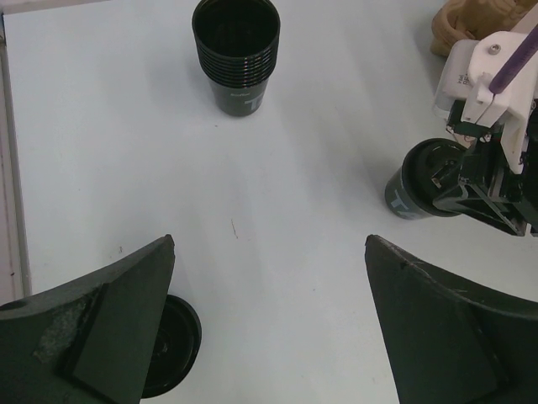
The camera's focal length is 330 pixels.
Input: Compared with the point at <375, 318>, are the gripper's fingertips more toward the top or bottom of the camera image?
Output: top
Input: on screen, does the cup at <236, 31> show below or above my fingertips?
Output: above
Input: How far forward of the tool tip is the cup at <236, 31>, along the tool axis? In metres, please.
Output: ~0.306 metres
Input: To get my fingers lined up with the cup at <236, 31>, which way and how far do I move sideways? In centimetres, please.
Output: left 3.7 centimetres
